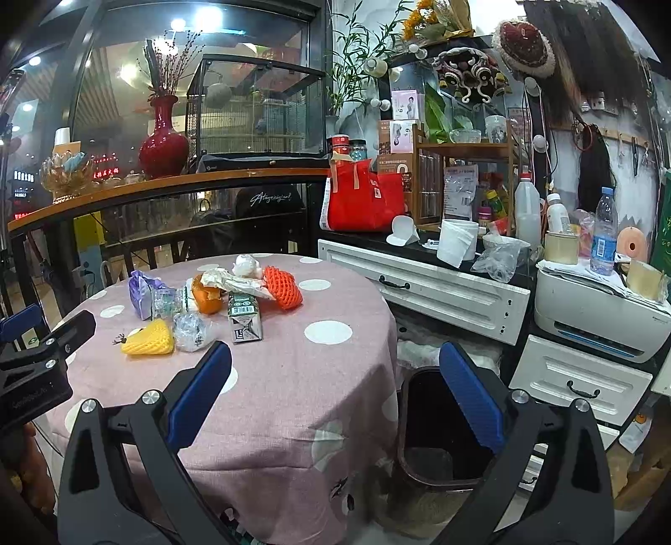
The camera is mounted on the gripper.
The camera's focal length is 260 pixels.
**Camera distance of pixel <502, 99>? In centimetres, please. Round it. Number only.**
66

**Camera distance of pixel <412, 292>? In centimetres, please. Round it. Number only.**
73

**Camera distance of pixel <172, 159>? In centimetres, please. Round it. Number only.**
81

